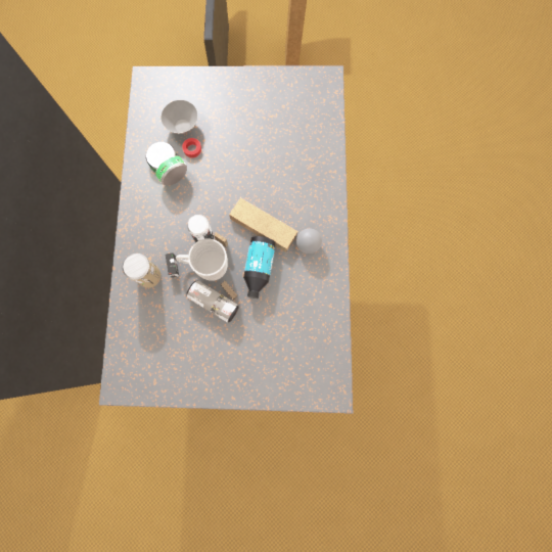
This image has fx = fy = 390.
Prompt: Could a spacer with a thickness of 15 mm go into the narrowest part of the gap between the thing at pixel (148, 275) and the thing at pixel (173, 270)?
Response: yes

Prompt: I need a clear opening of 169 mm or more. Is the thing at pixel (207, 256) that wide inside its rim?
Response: no

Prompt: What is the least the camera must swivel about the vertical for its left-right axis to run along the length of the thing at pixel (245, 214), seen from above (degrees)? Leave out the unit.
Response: 32

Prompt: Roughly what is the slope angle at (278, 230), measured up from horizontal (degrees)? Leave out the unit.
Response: 0

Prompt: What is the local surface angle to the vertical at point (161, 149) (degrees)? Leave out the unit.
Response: 90

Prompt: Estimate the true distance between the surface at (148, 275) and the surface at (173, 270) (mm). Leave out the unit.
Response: 80

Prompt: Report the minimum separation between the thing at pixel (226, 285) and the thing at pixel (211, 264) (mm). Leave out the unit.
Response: 15

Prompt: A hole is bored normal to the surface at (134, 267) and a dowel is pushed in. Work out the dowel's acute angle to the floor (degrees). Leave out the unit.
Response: 90

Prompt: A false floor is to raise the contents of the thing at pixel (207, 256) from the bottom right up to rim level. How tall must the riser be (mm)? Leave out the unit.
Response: 92

